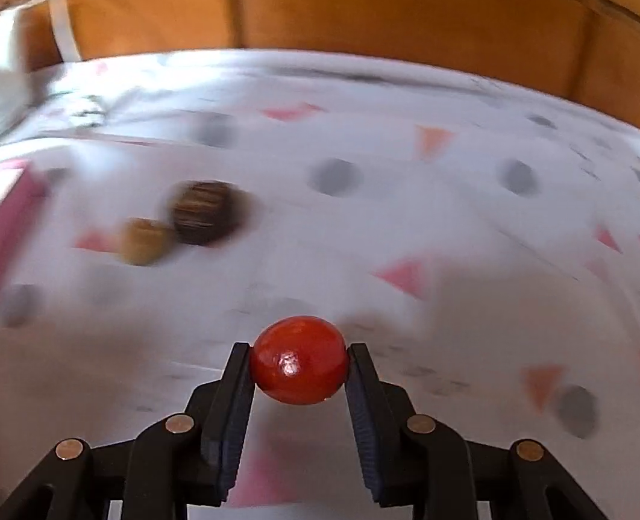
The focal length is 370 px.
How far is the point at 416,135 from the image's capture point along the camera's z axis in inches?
9.75

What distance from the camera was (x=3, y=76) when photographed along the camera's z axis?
269mm

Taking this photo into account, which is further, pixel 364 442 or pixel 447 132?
pixel 447 132

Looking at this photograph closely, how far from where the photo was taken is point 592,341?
164mm

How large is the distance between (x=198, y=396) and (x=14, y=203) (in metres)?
0.220

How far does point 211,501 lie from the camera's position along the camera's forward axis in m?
0.065

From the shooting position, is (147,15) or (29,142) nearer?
(29,142)

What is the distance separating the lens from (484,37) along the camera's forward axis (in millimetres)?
307

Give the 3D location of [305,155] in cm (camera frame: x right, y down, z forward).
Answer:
(-0.9, -7.2, 25.0)

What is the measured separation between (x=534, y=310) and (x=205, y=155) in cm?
23.7

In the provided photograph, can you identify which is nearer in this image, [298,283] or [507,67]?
[298,283]

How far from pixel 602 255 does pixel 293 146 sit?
238 millimetres

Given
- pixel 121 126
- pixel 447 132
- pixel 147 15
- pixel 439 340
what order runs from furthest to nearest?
pixel 147 15 → pixel 121 126 → pixel 447 132 → pixel 439 340

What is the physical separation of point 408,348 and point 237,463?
0.348 feet

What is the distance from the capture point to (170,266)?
188mm

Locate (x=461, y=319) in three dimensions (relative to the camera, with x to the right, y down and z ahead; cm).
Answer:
(7.1, 3.0, 17.5)

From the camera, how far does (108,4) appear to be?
31.3 centimetres

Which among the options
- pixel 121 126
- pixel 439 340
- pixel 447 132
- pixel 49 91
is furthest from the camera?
pixel 49 91

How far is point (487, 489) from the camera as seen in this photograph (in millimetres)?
64

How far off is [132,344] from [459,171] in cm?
23.1

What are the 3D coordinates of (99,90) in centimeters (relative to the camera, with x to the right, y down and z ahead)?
(-25.4, -19.9, 34.4)

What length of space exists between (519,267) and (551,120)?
0.225m

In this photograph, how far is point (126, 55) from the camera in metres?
0.366
